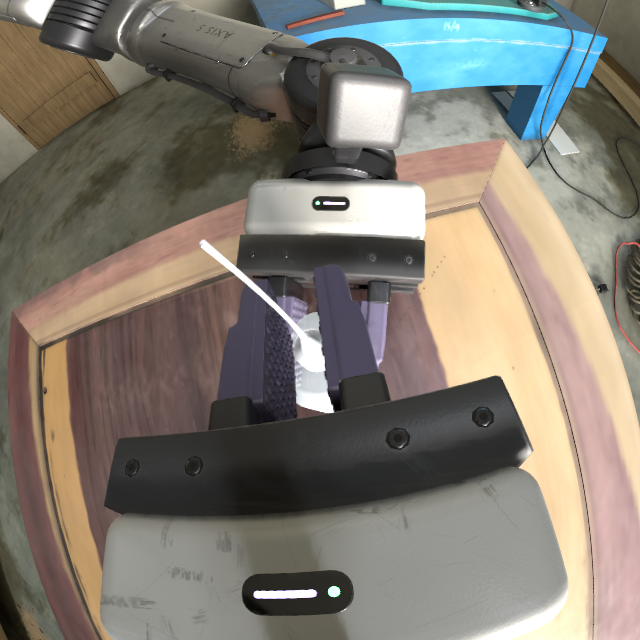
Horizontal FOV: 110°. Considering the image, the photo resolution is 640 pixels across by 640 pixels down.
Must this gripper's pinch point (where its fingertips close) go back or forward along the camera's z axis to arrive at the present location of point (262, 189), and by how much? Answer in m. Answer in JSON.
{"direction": "forward", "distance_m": 0.034}

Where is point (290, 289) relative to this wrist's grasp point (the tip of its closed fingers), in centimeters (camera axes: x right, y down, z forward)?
(-0.9, -1.2, 4.3)

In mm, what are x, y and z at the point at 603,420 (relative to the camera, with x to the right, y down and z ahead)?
(221, 78, 184)

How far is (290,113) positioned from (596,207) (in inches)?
58.21

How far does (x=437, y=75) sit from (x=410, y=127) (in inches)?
16.67

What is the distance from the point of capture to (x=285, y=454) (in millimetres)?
62

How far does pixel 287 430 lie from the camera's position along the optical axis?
66 mm

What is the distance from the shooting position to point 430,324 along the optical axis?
22.7 cm

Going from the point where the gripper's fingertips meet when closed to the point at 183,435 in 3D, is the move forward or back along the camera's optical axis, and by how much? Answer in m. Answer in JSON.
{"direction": "back", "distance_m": 0.062}

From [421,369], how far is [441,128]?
1.392 meters

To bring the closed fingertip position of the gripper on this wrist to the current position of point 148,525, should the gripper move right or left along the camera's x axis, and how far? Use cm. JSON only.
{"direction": "left", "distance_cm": 2.9}

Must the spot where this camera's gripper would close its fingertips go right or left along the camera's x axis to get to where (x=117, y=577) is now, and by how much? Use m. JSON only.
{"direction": "left", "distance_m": 0.035}

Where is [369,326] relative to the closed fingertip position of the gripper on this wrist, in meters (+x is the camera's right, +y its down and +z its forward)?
(0.031, 0.007, 0.029)

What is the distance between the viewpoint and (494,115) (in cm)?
120.7

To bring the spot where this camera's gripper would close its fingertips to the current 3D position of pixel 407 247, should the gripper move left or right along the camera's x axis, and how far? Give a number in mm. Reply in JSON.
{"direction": "right", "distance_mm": 49}

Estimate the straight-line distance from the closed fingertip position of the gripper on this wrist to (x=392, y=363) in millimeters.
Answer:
114

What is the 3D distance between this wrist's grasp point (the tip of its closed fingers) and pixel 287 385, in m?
0.033

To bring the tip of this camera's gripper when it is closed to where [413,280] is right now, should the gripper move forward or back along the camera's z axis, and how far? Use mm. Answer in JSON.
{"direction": "forward", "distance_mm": 22}

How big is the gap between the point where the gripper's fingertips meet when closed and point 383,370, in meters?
0.112

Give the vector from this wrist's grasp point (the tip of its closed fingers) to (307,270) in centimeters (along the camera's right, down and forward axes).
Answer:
(0.1, -2.0, 2.9)
